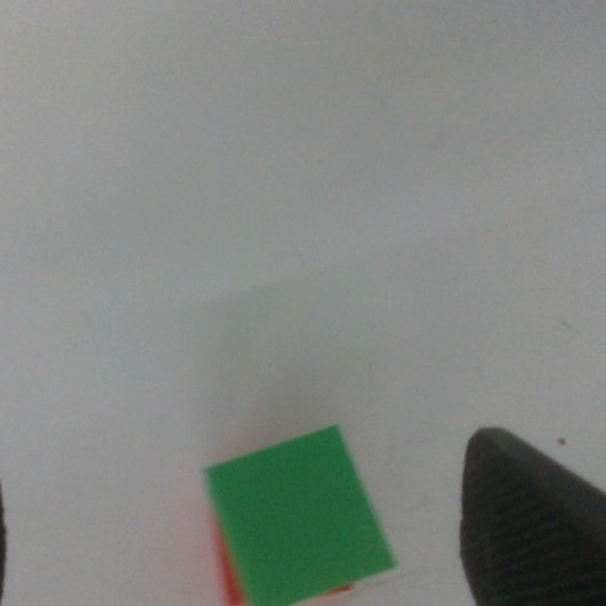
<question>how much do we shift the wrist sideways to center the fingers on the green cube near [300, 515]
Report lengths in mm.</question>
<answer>Right: 21 mm.</answer>
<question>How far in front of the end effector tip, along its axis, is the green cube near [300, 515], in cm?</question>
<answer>Around 9.4 cm.</answer>
